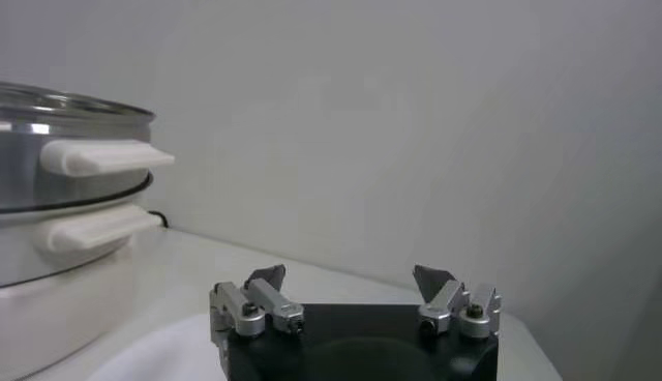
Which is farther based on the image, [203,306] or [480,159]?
[480,159]

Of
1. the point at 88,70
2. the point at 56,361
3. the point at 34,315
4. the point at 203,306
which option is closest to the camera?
the point at 34,315

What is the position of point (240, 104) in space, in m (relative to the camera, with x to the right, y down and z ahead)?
(-0.159, -0.147, 0.568)

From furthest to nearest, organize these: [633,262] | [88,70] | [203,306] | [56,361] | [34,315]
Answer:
[88,70] → [633,262] → [203,306] → [56,361] → [34,315]

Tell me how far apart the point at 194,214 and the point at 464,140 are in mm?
479

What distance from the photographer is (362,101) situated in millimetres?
531

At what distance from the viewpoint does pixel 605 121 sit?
0.477 m

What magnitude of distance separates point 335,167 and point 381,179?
3.02 inches

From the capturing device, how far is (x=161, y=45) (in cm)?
57.4

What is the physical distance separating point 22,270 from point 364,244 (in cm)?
43.0

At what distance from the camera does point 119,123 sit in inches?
11.32

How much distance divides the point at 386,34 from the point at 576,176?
35.2 centimetres

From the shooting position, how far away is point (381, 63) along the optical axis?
516 millimetres

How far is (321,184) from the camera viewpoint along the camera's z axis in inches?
22.28

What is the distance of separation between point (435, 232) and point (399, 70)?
25.9 cm

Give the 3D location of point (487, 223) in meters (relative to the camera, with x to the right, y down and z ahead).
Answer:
(0.240, 0.049, 0.530)

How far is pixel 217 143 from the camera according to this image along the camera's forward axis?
585mm

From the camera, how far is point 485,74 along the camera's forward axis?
0.493 metres

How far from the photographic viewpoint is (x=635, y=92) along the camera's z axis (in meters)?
0.465

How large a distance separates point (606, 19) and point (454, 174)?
0.285 meters

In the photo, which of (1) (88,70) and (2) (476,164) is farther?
(1) (88,70)

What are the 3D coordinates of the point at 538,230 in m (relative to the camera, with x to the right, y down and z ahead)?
(0.314, 0.059, 0.519)

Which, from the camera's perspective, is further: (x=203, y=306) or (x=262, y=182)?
(x=262, y=182)
